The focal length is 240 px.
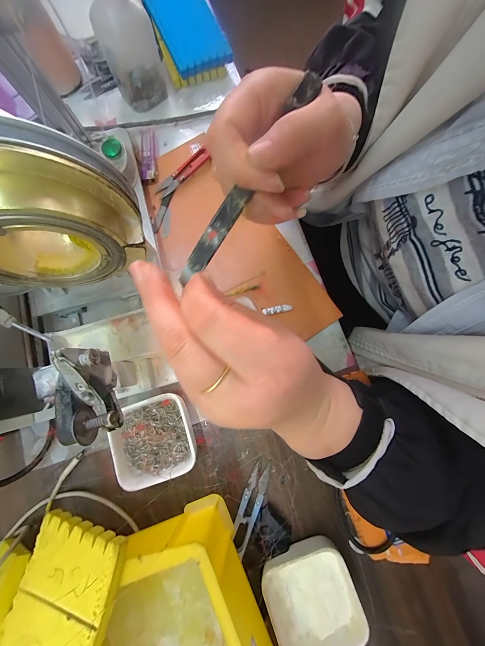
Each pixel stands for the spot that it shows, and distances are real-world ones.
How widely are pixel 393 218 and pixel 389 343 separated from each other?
0.12 meters

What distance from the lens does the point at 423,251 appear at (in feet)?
0.71

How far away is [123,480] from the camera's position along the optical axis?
24.0 cm

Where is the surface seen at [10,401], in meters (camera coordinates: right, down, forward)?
(-0.188, 0.064, 0.193)

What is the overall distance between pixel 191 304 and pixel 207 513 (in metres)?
0.22

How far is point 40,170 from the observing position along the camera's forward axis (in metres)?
0.12

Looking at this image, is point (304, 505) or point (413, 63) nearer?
point (413, 63)

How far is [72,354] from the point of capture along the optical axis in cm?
14.9

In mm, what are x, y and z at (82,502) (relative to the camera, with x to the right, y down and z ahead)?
(-177, 199, 264)

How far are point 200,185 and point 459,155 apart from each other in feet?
0.90

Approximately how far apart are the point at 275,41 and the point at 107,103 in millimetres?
1907

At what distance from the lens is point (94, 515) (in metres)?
0.26

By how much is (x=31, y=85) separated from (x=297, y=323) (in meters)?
0.36

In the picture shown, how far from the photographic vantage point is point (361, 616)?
216 millimetres

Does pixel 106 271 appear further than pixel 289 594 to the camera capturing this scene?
No

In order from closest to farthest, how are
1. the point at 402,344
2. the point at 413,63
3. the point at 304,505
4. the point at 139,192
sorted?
the point at 413,63, the point at 402,344, the point at 304,505, the point at 139,192

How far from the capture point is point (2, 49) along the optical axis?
20.2 centimetres

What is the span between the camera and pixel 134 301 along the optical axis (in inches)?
10.87

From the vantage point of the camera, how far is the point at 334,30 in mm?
215

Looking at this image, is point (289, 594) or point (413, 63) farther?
point (289, 594)

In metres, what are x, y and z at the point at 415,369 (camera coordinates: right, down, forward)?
(0.171, 0.045, 0.234)

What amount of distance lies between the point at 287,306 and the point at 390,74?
0.21 m

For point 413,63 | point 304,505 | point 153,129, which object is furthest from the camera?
point 153,129
